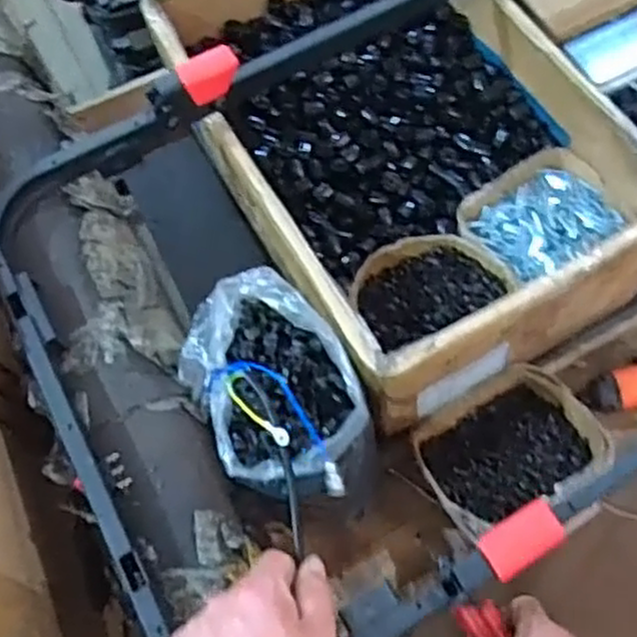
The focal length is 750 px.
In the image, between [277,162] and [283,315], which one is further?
[277,162]

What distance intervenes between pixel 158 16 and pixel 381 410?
47.7cm

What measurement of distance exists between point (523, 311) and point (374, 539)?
28.9 cm

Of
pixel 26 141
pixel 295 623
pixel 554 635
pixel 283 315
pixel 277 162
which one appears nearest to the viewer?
pixel 295 623

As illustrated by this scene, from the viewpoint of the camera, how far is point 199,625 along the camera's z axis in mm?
486

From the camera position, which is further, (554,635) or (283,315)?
(283,315)

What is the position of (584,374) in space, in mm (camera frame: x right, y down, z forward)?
(299, 62, 839)

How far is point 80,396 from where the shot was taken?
63.4 centimetres

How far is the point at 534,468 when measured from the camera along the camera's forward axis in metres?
0.72

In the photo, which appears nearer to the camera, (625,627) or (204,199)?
(204,199)

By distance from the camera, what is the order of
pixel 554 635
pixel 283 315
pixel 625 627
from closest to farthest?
pixel 554 635
pixel 283 315
pixel 625 627

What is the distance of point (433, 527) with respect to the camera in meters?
0.77

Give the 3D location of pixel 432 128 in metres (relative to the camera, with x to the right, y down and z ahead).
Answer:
(0.132, -0.221, 0.862)

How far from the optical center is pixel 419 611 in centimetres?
51.0

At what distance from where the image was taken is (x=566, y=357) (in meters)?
0.82

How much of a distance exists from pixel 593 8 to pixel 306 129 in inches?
14.73

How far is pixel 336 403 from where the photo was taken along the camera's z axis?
24.38 inches

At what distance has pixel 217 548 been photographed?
0.57 meters

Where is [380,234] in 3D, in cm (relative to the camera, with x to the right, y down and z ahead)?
(6.8, -9.3, 83.0)

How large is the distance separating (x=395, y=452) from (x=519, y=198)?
0.31 meters

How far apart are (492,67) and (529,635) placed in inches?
23.48

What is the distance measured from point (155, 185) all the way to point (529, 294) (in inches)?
19.98

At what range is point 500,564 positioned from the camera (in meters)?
0.48
